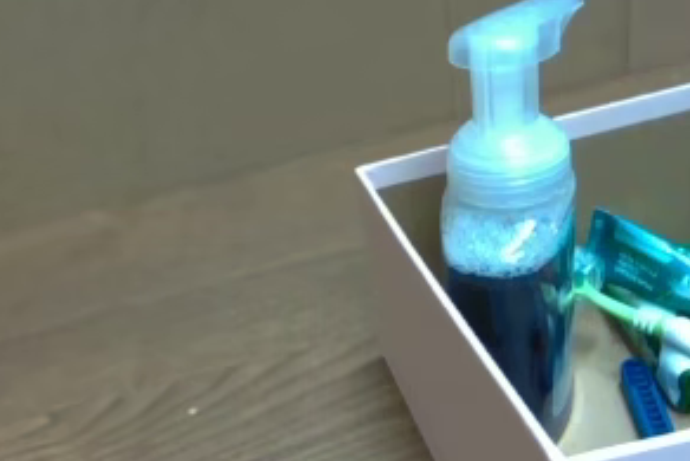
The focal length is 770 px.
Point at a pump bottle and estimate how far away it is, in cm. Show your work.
Position in the image: (511, 242)
Edge pixels: (443, 209), (573, 212)
Size in pixels = sqrt((573 - 443)**2 + (212 - 209)**2) = 130 px
Actual size ~ 4.4 cm
Depth = focal length * actual size / size in pixels = 770 * 4.4 / 130 = 26.1 cm
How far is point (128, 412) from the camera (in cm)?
39.2
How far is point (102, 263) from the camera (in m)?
0.540
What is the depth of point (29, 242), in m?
0.599
